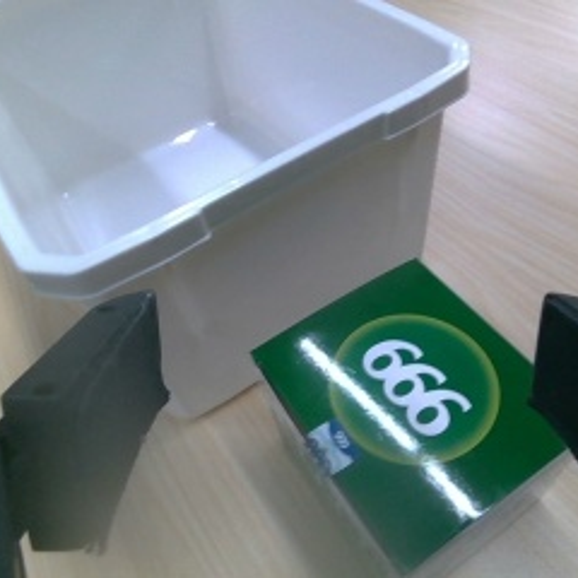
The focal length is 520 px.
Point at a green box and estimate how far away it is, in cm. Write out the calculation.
Location: (398, 379)
Edge pixels: (326, 475), (516, 351)
Span in pixels = √((516 − 326)² + (475 − 351)²) = 227 px
Physical span ≈ 7.4 cm
Depth = focal length × physical span ÷ span in pixels = 520 × 7.4 ÷ 227 = 17.0 cm
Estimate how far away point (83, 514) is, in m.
0.071
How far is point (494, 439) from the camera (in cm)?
15.4
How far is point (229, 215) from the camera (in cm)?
16.5
